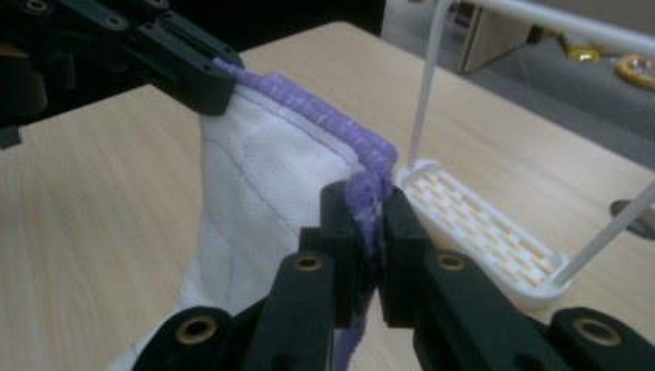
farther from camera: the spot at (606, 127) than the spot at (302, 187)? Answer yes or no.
Yes.
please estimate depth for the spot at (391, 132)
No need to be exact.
416 mm.
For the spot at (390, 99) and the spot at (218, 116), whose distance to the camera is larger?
The spot at (390, 99).
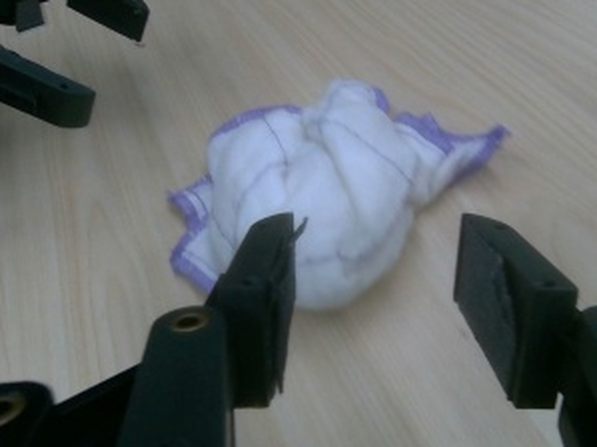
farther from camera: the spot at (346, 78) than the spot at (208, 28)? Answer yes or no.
No.
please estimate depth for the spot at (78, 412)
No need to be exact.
64 mm.
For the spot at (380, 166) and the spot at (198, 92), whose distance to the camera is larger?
The spot at (198, 92).
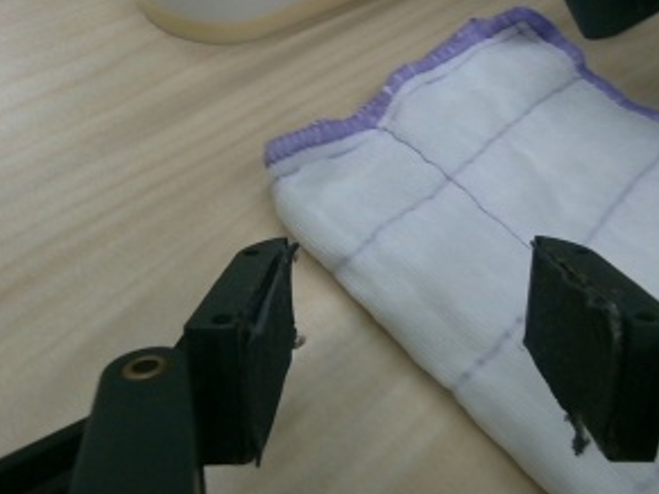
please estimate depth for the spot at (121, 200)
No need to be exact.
157 mm.
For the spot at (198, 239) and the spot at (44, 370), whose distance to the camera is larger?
The spot at (198, 239).
